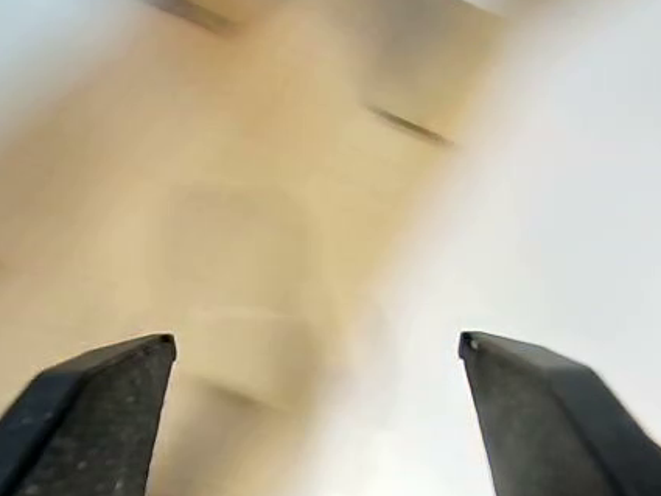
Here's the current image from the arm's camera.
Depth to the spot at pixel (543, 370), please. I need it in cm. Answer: 6.9
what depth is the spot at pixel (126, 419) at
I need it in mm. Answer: 78
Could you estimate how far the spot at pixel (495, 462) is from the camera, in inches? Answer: 3.2
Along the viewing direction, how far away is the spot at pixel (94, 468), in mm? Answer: 65
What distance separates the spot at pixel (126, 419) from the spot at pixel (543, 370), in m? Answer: 0.068
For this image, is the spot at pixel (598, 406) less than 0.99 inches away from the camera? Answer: no
